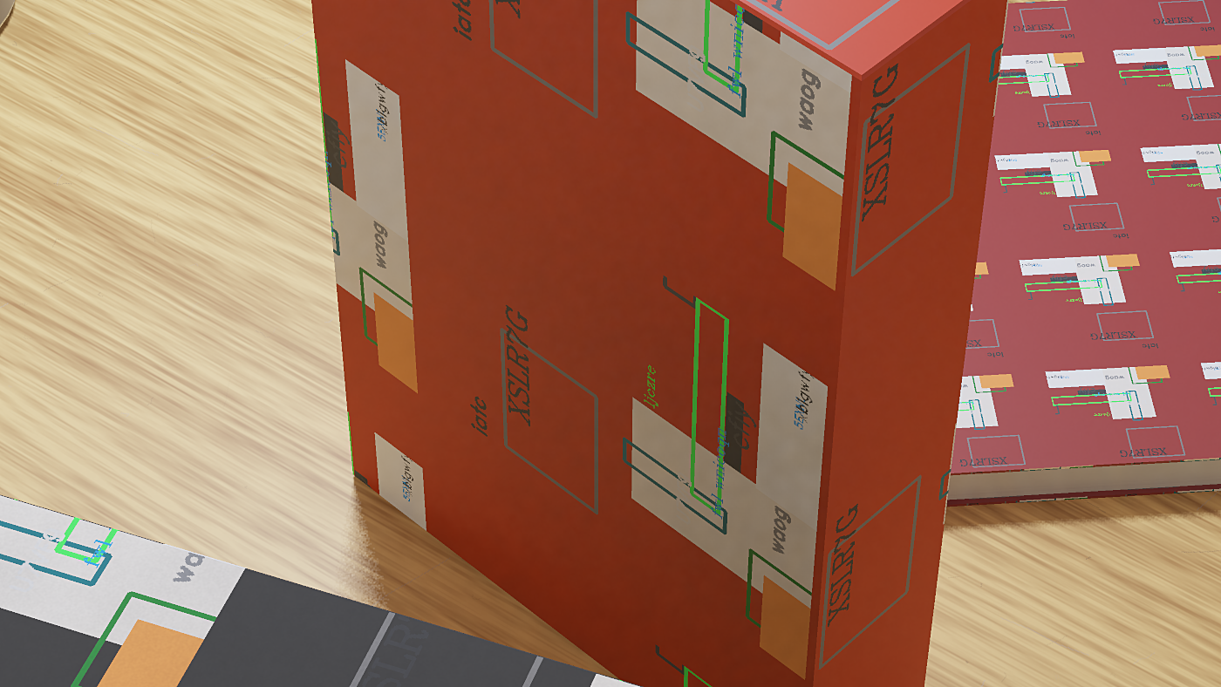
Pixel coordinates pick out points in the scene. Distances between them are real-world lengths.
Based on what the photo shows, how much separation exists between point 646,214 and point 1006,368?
24.8 centimetres

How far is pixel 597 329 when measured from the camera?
2.753 feet

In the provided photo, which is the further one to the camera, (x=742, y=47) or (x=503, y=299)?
(x=503, y=299)

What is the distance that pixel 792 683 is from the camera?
0.868 m

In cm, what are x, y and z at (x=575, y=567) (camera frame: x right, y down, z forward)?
(-1.0, 6.5, 92.2)

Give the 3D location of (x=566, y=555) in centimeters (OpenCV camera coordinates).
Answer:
(-1.3, 6.2, 92.2)

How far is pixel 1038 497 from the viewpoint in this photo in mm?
989

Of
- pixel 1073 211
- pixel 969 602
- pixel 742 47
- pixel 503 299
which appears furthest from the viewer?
pixel 1073 211

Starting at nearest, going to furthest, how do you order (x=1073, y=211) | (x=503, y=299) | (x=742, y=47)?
(x=742, y=47) < (x=503, y=299) < (x=1073, y=211)

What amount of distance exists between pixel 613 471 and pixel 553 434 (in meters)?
0.024

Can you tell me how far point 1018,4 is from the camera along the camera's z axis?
112.7 cm

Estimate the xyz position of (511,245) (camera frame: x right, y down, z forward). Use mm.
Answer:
(-27, -26, 848)

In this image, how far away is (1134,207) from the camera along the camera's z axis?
1057 millimetres

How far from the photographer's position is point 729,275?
779mm

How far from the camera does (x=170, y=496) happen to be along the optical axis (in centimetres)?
99.0

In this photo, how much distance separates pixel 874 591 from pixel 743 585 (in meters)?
0.036

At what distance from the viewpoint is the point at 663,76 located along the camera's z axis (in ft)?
2.471

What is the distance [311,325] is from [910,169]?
0.346 m

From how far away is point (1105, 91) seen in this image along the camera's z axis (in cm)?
109.6

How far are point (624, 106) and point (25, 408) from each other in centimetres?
31.9

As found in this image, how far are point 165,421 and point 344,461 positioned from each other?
2.38 inches

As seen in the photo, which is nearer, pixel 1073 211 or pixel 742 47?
pixel 742 47
